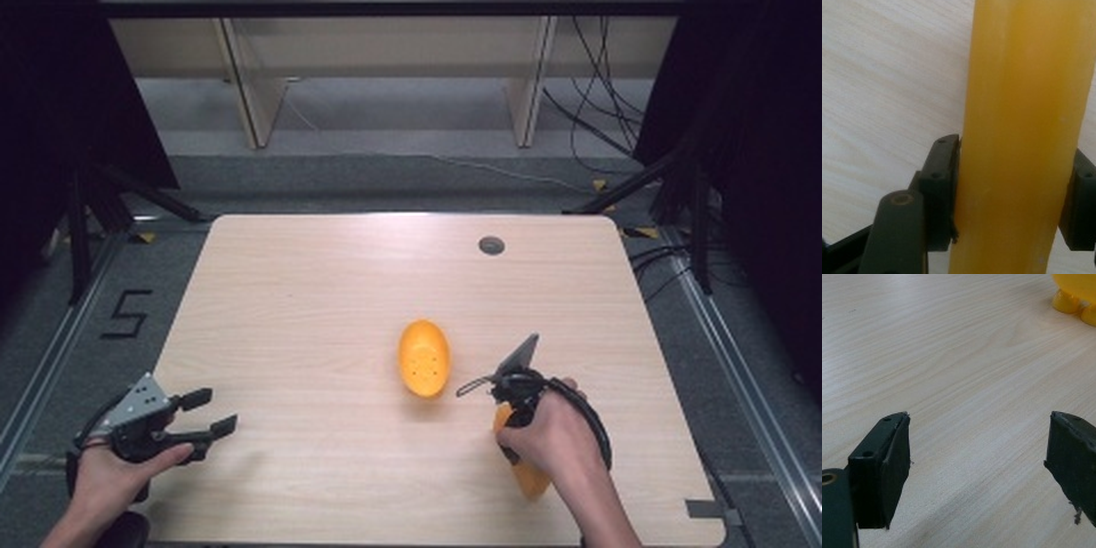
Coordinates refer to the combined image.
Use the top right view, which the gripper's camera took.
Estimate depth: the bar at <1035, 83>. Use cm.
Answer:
6.3 cm
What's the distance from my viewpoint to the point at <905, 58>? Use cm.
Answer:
12.9 cm
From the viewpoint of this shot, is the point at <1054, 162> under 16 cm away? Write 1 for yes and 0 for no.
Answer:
1
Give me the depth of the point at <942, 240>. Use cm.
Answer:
7.9 cm
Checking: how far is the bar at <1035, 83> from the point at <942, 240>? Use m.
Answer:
0.052 m
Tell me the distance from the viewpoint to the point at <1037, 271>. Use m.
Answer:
0.080 m
